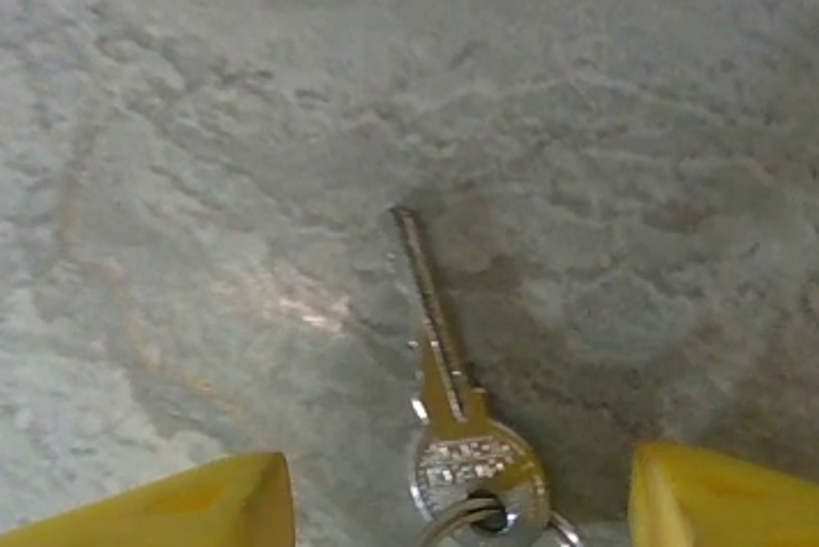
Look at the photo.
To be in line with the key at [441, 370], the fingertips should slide 0.1 in to the left.
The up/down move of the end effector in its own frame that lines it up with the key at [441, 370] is 0.3 in up.
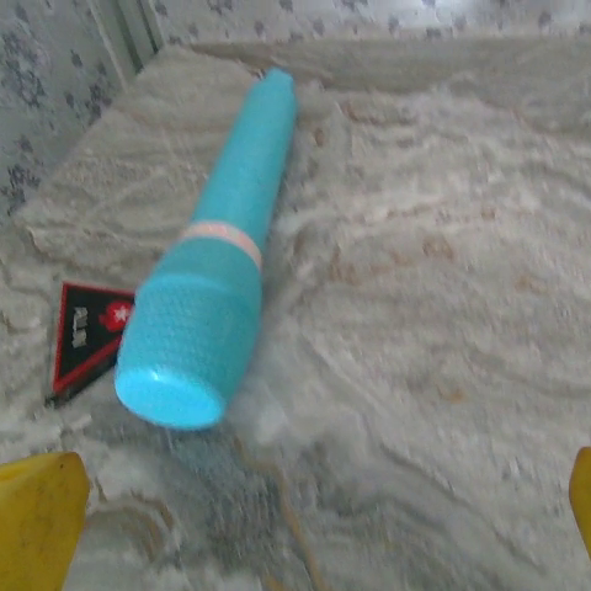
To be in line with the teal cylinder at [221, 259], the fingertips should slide 1.5 in to the left.
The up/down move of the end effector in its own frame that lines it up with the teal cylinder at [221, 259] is 0.3 in up.
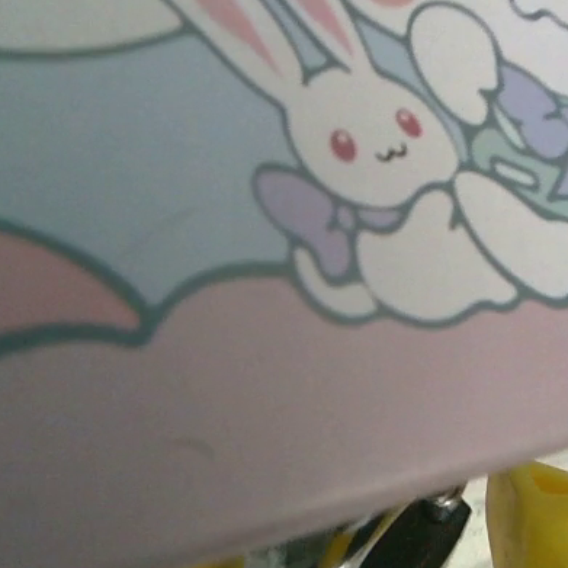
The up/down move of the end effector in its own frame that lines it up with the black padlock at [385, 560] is 0.5 in down.
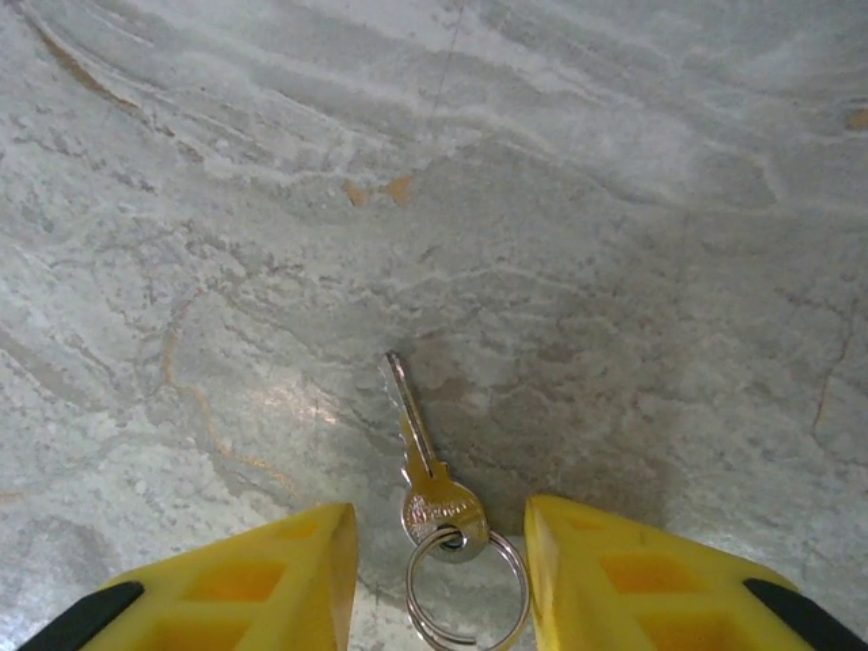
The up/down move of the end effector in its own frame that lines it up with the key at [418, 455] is 0.4 in up.
